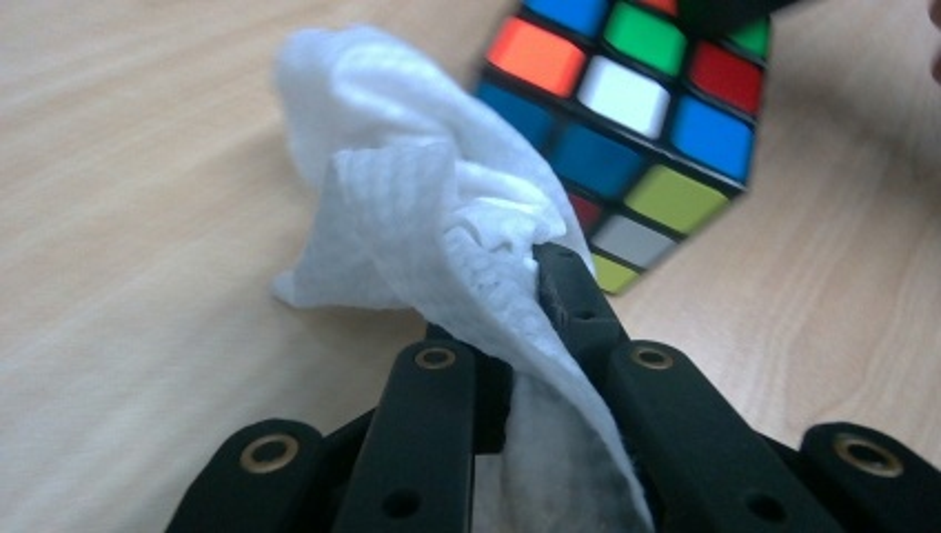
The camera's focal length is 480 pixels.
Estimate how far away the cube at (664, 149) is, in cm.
9.2
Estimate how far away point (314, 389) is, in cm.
11.1
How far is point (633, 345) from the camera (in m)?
0.074
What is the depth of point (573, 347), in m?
0.073
